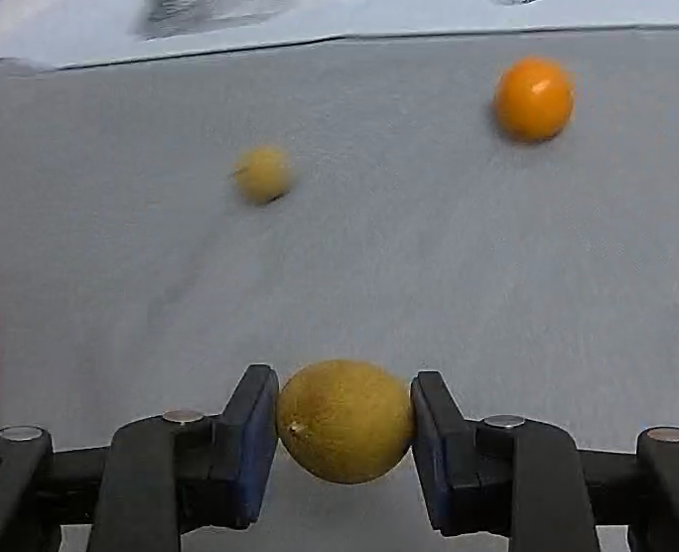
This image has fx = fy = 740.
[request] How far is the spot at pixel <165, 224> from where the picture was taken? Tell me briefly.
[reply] 360 millimeters.
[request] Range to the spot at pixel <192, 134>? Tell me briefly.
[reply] Its depth is about 408 millimeters.
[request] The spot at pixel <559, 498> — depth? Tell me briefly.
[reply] 79 millimeters, roughly.
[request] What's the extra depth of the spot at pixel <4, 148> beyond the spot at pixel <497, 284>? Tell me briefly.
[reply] Around 144 millimeters, I think.
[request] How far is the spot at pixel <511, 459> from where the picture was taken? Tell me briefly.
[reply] 98 millimeters.
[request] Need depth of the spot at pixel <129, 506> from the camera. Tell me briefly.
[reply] That's 76 millimeters.
